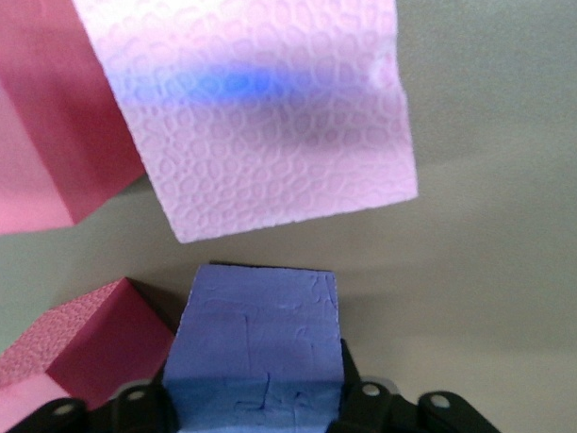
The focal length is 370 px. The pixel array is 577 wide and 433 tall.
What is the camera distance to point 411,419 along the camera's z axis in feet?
0.343

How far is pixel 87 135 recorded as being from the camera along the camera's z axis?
0.107 metres

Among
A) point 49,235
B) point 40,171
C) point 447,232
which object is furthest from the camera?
point 49,235

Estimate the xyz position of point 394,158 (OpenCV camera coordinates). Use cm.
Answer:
(2.2, -1.2, 7.6)

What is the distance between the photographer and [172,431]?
0.402 ft

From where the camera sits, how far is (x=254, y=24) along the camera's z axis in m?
0.067

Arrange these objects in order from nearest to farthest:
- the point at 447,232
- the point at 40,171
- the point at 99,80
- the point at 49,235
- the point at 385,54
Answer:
the point at 385,54 < the point at 40,171 < the point at 99,80 < the point at 447,232 < the point at 49,235

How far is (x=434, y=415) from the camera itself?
0.323 ft

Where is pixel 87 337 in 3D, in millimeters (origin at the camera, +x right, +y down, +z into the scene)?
(-84, 50, 149)

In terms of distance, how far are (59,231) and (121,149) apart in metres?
0.078

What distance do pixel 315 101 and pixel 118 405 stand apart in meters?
0.102

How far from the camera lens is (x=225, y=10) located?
0.219 ft

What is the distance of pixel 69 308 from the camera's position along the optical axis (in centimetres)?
18.2

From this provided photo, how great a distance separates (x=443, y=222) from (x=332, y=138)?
9.3 cm

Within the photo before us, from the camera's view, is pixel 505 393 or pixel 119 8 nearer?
pixel 119 8

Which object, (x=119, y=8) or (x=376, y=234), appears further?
(x=376, y=234)

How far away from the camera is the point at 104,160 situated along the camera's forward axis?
114mm

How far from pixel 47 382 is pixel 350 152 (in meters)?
0.136

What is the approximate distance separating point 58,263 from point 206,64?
0.520ft

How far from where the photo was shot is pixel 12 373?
0.143 m

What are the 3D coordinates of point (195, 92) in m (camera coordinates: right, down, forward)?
(-0.019, -0.025, 0.074)

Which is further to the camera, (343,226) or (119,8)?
(343,226)

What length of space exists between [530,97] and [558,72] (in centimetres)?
1.0
